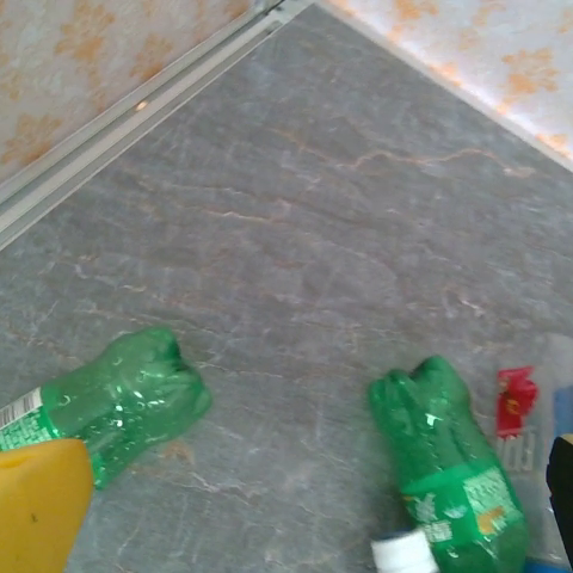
how far do my fingers have to go to hit the metal rail @ x=102, y=131, each way
Reply in plain English.
Travel 17.7 centimetres left, 2.0 centimetres up and 32.9 centimetres forward.
Is the separation between the green bottle @ x=112, y=400 and the tool tip below 10 centimetres? (Y/N)
N.
